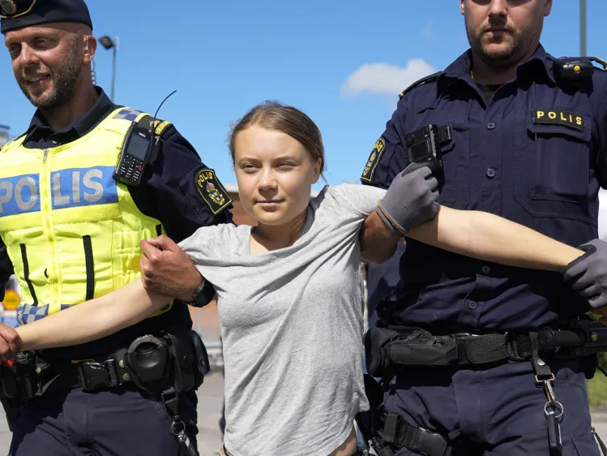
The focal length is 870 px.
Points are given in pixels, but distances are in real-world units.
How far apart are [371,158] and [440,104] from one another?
316 millimetres

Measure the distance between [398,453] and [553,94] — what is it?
50.5 inches

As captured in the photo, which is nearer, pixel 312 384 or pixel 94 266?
pixel 312 384

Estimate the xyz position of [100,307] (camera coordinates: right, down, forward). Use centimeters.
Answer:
(-70, 27, 298)

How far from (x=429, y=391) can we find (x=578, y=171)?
853mm

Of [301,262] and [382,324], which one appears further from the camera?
[382,324]

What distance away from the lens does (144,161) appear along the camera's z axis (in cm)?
322

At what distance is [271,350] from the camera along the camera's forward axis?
2615 millimetres

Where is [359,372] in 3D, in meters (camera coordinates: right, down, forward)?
(0.17, 0.45, 2.73)

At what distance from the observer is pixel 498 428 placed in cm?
274

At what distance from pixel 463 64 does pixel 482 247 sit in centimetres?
77

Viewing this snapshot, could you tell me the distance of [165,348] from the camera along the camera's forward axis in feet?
10.3

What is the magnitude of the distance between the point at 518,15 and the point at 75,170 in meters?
1.68

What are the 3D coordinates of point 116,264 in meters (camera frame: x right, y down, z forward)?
(-0.70, 0.14, 3.22)

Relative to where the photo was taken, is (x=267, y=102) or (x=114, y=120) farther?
(x=114, y=120)

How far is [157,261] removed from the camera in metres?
2.76

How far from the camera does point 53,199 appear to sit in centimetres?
327

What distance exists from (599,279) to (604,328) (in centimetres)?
34

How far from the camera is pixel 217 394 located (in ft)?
52.8

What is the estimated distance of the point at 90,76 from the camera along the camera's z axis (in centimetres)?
354

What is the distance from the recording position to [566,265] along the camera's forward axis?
2.62 metres
